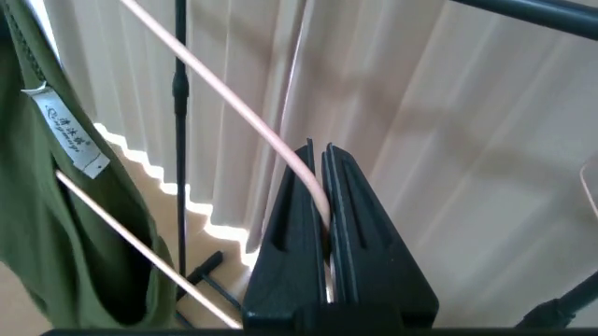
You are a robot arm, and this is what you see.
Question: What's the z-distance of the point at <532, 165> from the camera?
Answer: 527 millimeters

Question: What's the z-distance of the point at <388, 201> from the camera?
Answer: 716 millimeters

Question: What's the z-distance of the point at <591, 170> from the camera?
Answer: 487 millimeters

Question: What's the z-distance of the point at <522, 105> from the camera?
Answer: 484 millimeters

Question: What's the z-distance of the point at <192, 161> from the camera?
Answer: 1071 millimeters

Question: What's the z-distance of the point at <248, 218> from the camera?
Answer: 1093 millimeters

